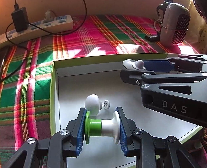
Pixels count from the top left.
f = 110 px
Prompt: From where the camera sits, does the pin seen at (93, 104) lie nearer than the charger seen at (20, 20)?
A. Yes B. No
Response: A

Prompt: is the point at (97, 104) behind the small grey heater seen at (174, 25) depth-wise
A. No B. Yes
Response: A

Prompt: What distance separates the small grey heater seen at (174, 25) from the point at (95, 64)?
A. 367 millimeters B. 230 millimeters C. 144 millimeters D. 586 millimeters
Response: B

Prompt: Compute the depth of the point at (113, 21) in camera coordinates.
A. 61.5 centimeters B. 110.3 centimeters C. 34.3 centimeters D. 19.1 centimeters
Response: C

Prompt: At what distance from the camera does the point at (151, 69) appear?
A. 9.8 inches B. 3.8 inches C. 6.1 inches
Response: C

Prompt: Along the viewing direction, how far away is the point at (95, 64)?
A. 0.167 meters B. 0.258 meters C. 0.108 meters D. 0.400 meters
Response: A

